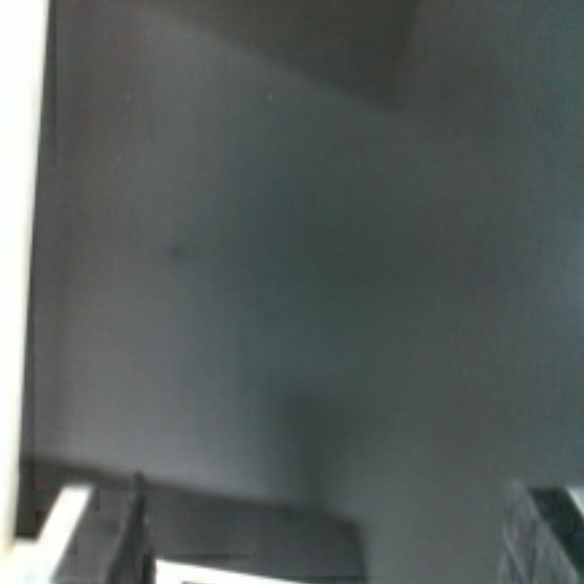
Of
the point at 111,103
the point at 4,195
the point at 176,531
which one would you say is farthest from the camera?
the point at 176,531

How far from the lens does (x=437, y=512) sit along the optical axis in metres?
0.214

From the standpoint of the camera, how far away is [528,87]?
0.201 meters

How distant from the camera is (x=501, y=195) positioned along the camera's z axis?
0.204 m

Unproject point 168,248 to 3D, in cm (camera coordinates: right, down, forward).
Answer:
(-5.3, -1.0, 18.5)

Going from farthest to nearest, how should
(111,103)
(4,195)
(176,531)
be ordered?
1. (176,531)
2. (111,103)
3. (4,195)

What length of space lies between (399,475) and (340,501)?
0.030 meters

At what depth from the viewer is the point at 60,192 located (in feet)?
0.580

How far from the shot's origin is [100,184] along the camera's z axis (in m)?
0.179

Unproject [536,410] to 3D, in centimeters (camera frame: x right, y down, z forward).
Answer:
(12.5, 3.4, 21.7)

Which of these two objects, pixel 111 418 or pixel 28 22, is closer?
pixel 28 22

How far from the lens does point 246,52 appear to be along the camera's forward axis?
182 millimetres

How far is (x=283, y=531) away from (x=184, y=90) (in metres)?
0.122

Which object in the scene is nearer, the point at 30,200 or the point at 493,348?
the point at 30,200

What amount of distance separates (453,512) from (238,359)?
0.387 feet

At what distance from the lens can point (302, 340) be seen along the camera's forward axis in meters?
0.197

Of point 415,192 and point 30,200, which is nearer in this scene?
point 30,200

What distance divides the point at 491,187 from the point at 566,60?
0.050 metres

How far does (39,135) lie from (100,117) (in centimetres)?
2.4

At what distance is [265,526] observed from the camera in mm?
203

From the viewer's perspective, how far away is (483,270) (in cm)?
20.6

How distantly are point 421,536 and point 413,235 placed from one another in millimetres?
86

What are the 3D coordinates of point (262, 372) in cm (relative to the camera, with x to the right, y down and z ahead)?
(-1.4, 2.1, 19.6)
